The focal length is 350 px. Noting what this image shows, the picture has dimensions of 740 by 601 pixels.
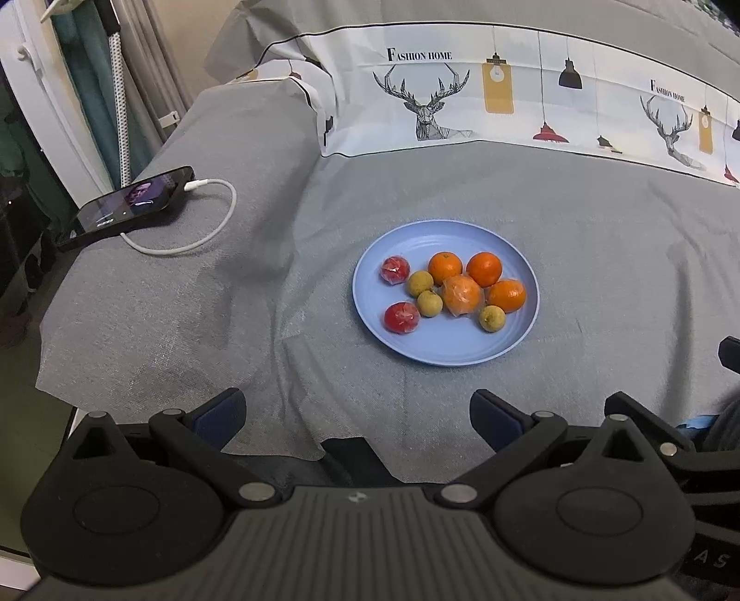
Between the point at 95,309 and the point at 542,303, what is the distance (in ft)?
1.399

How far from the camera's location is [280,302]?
376 mm

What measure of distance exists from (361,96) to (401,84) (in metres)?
0.083

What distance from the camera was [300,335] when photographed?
1.157 feet

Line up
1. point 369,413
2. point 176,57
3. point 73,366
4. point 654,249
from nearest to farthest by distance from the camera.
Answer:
point 73,366 → point 369,413 → point 654,249 → point 176,57

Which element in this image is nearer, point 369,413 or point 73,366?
point 73,366

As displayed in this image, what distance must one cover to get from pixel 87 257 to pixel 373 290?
0.296m

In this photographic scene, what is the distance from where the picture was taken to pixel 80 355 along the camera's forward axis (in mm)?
186

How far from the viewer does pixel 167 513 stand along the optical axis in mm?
47

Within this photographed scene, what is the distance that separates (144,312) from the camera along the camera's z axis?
0.698ft

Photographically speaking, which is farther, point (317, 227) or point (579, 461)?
point (317, 227)

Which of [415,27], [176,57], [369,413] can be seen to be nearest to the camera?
[369,413]

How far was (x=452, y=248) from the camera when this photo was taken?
15.67 inches

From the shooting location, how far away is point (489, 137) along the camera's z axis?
22.44 inches

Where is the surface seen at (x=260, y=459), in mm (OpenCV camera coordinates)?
(-71, 106, 217)

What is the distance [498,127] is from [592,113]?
23.7cm

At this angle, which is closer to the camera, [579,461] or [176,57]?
[579,461]

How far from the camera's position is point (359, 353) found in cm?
33.6

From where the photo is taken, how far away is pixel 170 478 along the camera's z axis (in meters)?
0.058

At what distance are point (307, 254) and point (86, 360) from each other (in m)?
0.295

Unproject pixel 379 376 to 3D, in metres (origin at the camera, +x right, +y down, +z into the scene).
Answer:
(0.017, 0.064, 0.321)

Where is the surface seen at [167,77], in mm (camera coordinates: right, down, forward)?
(-544, -648, 689)

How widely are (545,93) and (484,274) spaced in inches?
20.47
